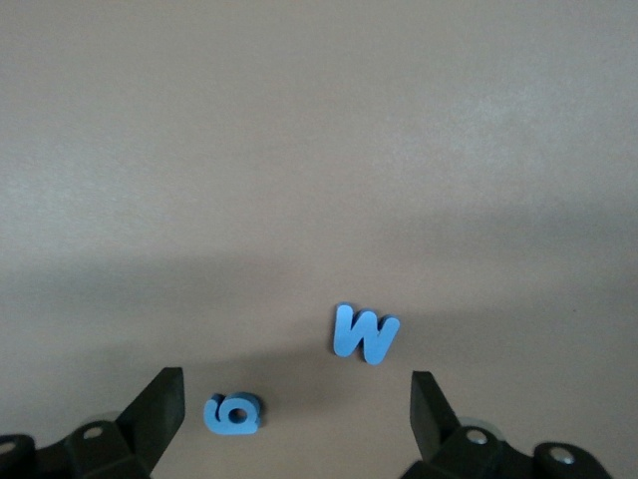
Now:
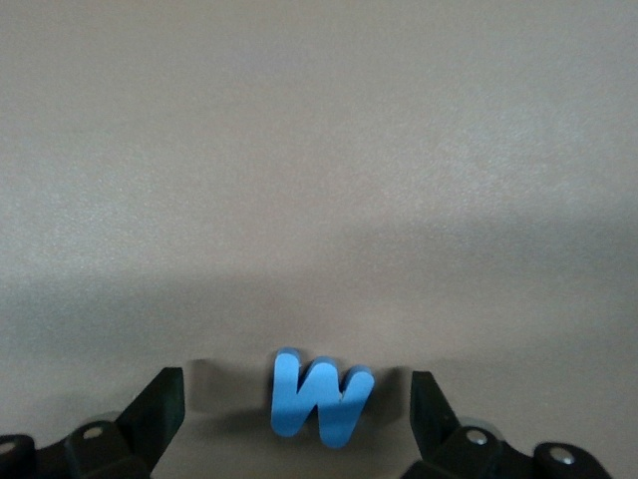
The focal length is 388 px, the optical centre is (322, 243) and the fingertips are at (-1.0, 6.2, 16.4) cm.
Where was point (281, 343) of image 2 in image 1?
[339, 298]
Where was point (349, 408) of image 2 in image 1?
[384, 340]
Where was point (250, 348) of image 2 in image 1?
[318, 301]
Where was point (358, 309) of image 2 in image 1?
[390, 278]
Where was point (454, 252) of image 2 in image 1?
[455, 242]
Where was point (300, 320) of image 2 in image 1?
[351, 283]
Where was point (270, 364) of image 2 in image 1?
[333, 311]
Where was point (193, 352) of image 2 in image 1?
[266, 306]
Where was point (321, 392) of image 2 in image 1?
[366, 330]
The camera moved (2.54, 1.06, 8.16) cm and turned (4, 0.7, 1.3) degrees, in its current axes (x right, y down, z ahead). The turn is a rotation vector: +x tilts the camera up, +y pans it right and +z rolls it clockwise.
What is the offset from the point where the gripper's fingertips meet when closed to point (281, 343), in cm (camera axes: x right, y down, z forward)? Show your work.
In image 1: (339, 298)
Lens distortion: small
Without the rotation = (339, 298) rotated by (-4, -0.7, -1.3) degrees = (336, 326)
Shift in x = 336 - 281 = 55 px
Pixels from centre = 336 - 322 = 14 px
Depth = (focal length * move right - pixels from centre * move ahead) / shift = (388 * 2.54 - 14 * 8.16) / 55 = (985.52 - 114.24) / 55 = 871.28 / 55 = 15.8 cm
Right of the camera = (x - centre x) * depth / focal length = (281 - 322) * 15.8 / 388 = -1.7 cm
Down from the camera = (y - centre y) * depth / focal length = (343 - 243) * 15.8 / 388 = 4.1 cm
Offset = (right, down, depth) - fingertips = (-1.7, 4.1, 15.8) - (-1.0, 6.2, 16.4) = (-0.7, -2.1, -0.6) cm
Would closing now pinch that exact spot? no
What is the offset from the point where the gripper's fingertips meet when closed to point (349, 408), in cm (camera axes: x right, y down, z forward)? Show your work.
In image 1: (384, 340)
Lens distortion: small
Without the rotation = (384, 340) rotated by (-4, -0.7, -1.3) degrees = (383, 368)
Shift in y = 368 - 408 = -40 px
Pixels from centre = 368 - 243 = 125 px
Depth = (focal length * move down - pixels from centre * move ahead) / shift = (388 * 1.06 - 125 * 8.16) / (-40) = (411.28 - 1020) / (-40) = -608.72 / (-40) = 15.2 cm
Right of the camera = (x - centre x) * depth / focal length = (349 - 322) * 15.2 / 388 = 1.1 cm
Down from the camera = (y - centre y) * depth / focal length = (408 - 243) * 15.2 / 388 = 6.5 cm
Offset = (right, down, depth) - fingertips = (1.1, 6.5, 15.2) - (-1.0, 6.2, 16.4) = (2.1, 0.3, -1.2) cm
Would closing now pinch that exact spot? maybe
